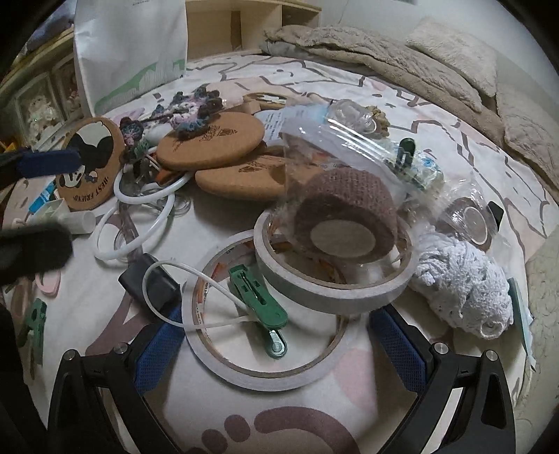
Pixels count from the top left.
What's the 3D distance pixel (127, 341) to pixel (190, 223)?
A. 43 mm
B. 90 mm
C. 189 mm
B. 90 mm
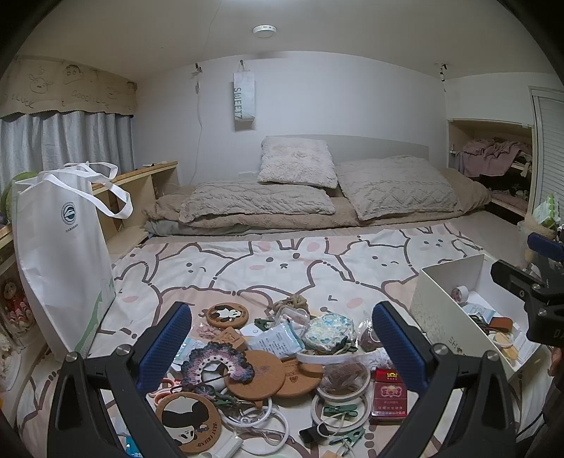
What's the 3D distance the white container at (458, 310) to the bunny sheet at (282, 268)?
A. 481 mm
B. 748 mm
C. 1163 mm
A. 481 mm
